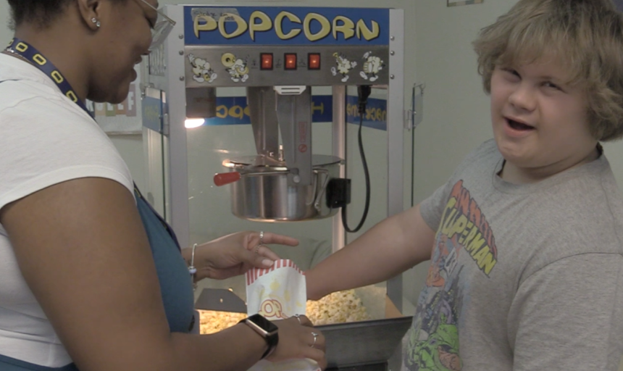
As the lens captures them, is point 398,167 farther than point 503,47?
Yes

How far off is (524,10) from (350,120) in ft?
2.05

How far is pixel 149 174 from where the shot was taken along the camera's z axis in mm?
1757

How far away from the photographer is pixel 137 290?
0.73m

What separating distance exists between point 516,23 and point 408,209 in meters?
0.51

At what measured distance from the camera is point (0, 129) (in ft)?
2.37

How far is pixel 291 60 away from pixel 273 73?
4 centimetres

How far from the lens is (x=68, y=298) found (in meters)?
0.71

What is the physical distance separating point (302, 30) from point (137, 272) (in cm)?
75

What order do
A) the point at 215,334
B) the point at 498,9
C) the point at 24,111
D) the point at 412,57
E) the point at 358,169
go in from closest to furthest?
the point at 24,111, the point at 215,334, the point at 358,169, the point at 498,9, the point at 412,57

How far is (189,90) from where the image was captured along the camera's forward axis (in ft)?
4.46

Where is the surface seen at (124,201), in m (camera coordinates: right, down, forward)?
(-0.19, 0.02, 0.73)

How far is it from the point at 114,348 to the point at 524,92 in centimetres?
63

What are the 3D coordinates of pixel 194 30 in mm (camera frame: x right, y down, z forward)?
(-214, -283, 1297)

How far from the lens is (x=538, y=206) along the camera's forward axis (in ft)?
3.23

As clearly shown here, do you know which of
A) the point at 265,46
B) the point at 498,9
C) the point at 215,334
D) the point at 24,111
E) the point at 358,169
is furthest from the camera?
the point at 498,9

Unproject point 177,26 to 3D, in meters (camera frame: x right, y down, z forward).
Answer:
(-0.24, -0.29, 1.28)

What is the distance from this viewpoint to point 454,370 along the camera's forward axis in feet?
3.56

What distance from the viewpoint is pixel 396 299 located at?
1.53 metres

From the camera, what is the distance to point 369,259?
4.67 feet

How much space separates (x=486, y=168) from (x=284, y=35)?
464 mm

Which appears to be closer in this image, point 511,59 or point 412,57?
point 511,59

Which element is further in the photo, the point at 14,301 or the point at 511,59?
the point at 511,59
